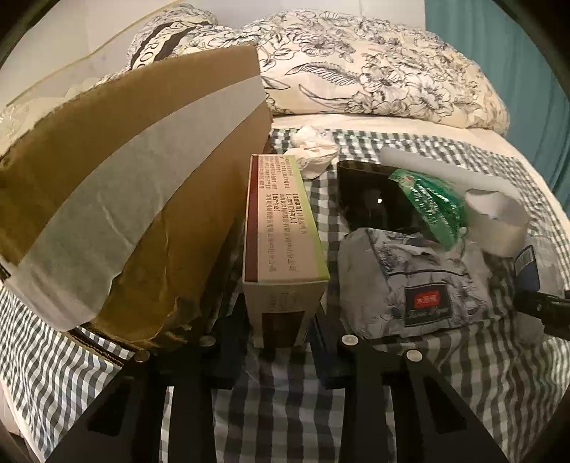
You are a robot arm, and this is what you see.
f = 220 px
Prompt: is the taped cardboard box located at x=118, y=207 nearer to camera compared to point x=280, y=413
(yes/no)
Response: Yes.

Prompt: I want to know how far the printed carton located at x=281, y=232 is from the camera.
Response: 3.3 in.

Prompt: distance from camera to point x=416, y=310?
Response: 4.2 in.

